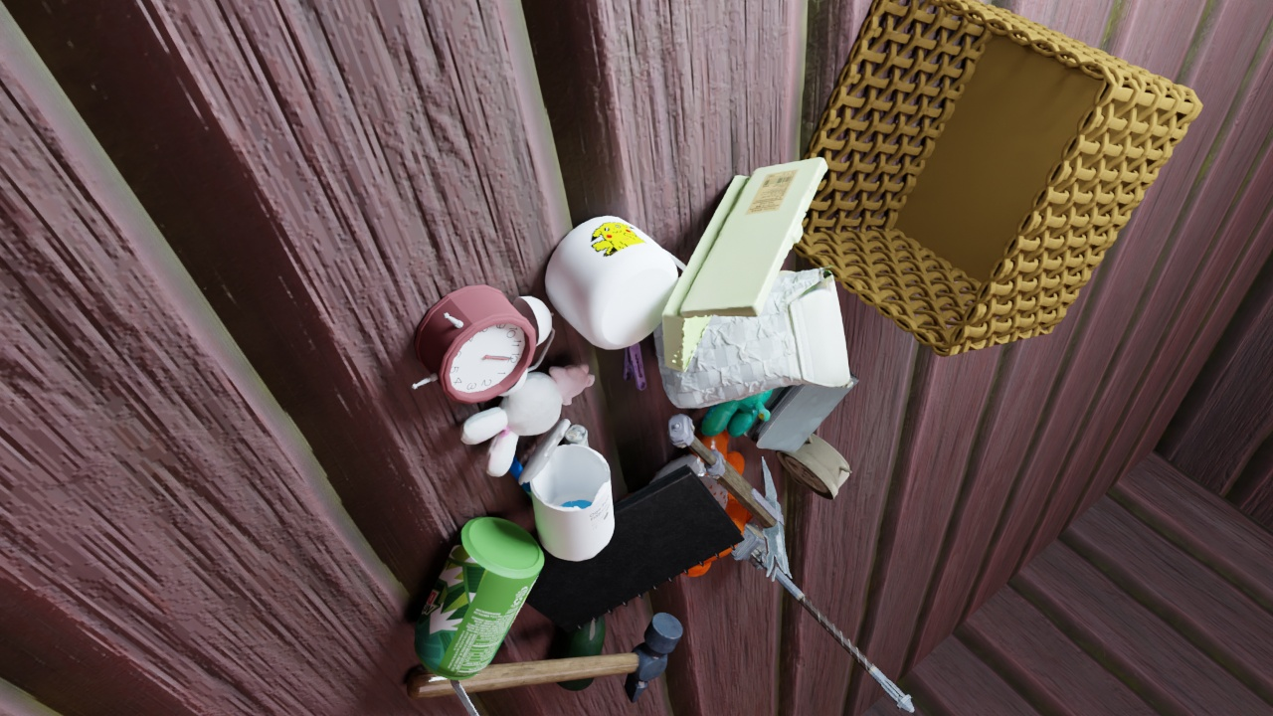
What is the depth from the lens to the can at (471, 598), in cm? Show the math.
Opposite edges: (514, 524), (435, 675)
Physical size parallel to the image plane ~ 16.4 cm
Size in the image = sqrt((514 - 435)**2 + (675 - 524)**2) = 170 px
Focal length ~ 910 px
Distance from the camera = focal length * physical size / size in the image = 910 * 16.4 / 170 = 87.8 cm
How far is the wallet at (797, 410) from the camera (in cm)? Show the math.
Opposite edges: (853, 376), (785, 452)
Physical size parallel to the image plane ~ 12.3 cm
Size in the image = sqrt((853 - 785)**2 + (452 - 376)**2) = 102 px
Distance from the camera = focal length * physical size / size in the image = 910 * 12.3 / 102 = 109.7 cm
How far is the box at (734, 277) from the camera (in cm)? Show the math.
Opposite edges: (792, 162), (678, 371)
Physical size parallel to the image plane ~ 19.5 cm
Size in the image = sqrt((792 - 678)**2 + (371 - 162)**2) = 238 px
Distance from the camera = focal length * physical size / size in the image = 910 * 19.5 / 238 = 74.6 cm
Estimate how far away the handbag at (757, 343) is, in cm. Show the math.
Opposite edges: (655, 352), (843, 323)
Physical size parallel to the image plane ~ 17.7 cm
Size in the image = sqrt((843 - 655)**2 + (352 - 323)**2) = 190 px
Distance from the camera = focal length * physical size / size in the image = 910 * 17.7 / 190 = 84.8 cm
